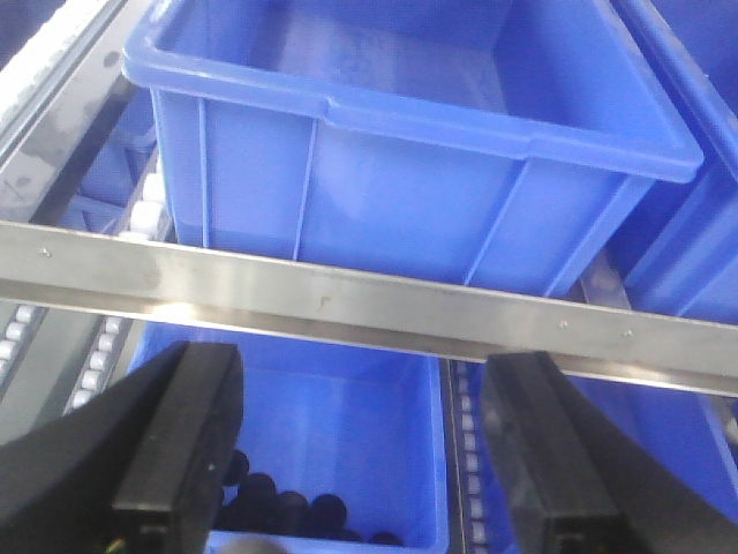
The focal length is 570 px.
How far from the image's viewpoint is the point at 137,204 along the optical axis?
505mm

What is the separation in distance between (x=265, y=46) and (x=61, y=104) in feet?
0.89

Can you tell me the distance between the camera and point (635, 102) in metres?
0.43

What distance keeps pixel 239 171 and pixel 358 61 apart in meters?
0.43

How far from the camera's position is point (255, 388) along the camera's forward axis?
1.10m

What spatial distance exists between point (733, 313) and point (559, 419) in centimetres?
43.2

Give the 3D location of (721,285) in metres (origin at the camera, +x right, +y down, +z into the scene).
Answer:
(0.281, 0.025, 0.439)

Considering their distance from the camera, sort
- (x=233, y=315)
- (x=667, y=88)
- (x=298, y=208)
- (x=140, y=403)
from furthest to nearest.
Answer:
(x=667, y=88)
(x=233, y=315)
(x=298, y=208)
(x=140, y=403)

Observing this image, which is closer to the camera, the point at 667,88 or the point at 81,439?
the point at 81,439

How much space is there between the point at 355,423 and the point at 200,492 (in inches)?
37.66

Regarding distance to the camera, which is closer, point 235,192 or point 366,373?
point 235,192

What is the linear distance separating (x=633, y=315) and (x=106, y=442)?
0.49 meters

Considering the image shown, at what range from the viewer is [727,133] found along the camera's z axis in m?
0.42

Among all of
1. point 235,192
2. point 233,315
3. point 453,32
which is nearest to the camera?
point 235,192

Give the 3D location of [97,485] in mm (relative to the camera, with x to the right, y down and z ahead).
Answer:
(-35, 31, 77)

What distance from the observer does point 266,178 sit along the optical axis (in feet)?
1.25

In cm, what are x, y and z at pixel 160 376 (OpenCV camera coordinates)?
(-3.5, 2.2, 10.3)

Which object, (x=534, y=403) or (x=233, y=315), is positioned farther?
(x=233, y=315)

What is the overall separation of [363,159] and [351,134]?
3.0 cm

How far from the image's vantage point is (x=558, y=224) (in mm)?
399

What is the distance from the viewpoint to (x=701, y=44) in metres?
0.85

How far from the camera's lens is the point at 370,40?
2.625 feet

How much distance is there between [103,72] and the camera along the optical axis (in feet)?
1.83
